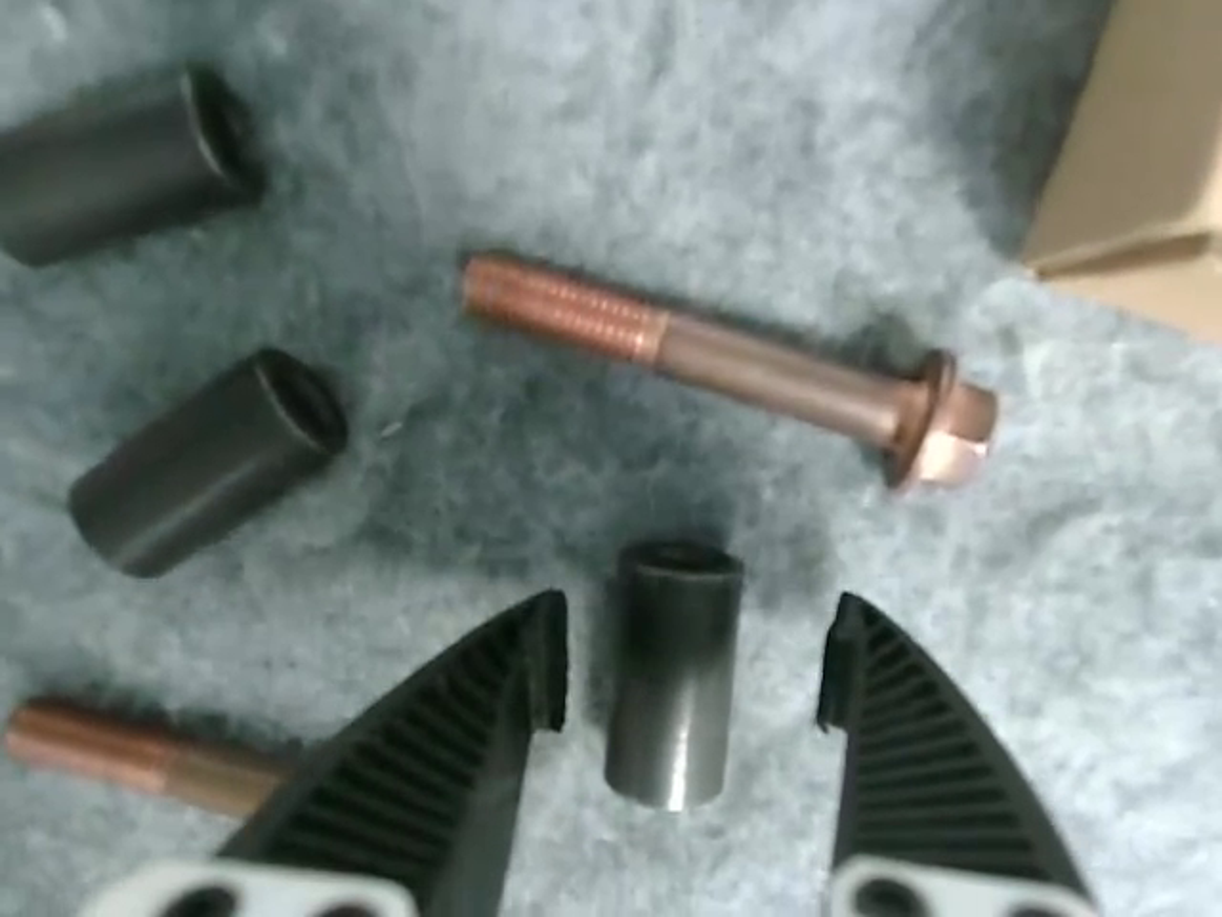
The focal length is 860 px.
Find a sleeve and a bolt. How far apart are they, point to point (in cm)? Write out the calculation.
Sleeve: pixel (673, 671), depth ≈ 11.5 cm
Bolt: pixel (743, 363), depth ≈ 11.4 cm
Offset across the image ≈ 4.2 cm
Depth offset = 11.5 − 11.4 = 0.1 cm
Distance = √(offset across the image² + depth offset²) = √(4.2² + 0.1²) = 4.2 cm
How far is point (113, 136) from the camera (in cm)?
10.8
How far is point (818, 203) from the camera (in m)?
0.119
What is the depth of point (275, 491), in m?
0.116
